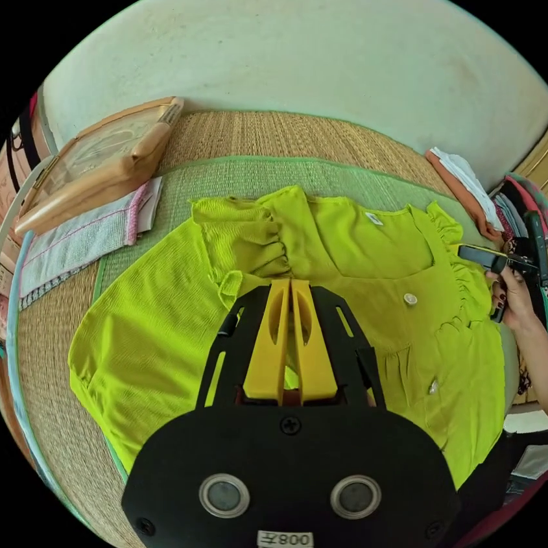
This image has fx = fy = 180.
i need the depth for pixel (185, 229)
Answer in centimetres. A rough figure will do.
About 20 centimetres.
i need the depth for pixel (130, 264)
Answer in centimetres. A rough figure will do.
About 20 centimetres.
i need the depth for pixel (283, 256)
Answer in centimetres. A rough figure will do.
About 21 centimetres.
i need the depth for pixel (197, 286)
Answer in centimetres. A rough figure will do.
About 19 centimetres.
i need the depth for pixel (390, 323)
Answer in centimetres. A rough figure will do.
About 21 centimetres.
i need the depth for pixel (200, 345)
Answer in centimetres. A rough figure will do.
About 17 centimetres.
